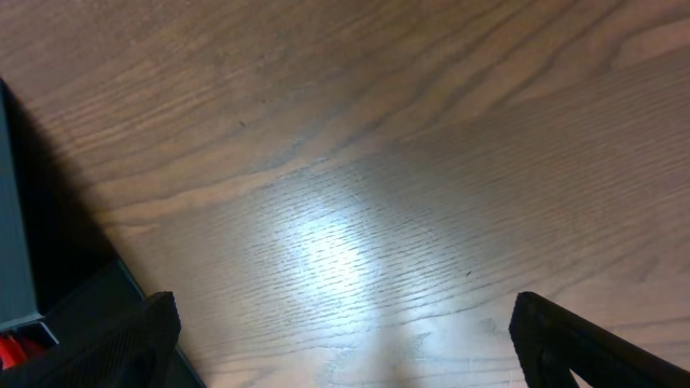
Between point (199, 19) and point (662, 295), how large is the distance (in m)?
0.422

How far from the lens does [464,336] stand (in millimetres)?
322

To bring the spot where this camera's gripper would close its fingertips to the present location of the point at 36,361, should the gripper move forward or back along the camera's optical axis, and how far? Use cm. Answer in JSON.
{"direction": "back", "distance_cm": 3.6}

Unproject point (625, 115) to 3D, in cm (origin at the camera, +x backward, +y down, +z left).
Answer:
(-24.0, -5.3, -19.7)

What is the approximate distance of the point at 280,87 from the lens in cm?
25.1

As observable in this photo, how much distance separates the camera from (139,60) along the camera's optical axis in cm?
25.2

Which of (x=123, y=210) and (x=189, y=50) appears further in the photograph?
(x=123, y=210)

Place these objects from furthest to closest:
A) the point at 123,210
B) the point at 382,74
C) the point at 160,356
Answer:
the point at 123,210 > the point at 382,74 > the point at 160,356

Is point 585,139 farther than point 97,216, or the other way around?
point 97,216

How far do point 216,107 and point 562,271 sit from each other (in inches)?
12.08

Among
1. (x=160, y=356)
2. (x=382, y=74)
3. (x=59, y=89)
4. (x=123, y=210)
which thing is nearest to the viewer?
(x=160, y=356)

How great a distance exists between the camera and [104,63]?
25.4cm

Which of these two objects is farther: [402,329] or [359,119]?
[402,329]

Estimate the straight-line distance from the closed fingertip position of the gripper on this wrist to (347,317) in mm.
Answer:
244

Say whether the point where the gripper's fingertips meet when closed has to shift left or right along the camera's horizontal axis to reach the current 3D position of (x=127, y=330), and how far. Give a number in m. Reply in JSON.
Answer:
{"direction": "left", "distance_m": 0.046}

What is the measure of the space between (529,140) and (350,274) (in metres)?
0.177

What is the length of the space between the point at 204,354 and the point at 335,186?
233 mm

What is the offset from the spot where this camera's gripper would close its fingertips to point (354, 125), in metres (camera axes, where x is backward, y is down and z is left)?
(-0.163, -0.084, -0.009)

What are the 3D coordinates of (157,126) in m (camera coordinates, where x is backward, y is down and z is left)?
(-0.270, -0.051, 0.142)

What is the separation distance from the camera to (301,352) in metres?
0.345

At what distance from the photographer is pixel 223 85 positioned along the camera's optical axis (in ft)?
0.833

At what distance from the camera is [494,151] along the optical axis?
0.842 ft

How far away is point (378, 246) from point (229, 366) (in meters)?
0.212

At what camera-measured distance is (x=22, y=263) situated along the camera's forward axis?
246mm

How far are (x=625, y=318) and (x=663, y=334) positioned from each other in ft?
0.124

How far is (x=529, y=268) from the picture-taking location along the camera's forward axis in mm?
290

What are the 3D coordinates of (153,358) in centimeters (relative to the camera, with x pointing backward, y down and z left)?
(-8.5, 4.1, 4.6)
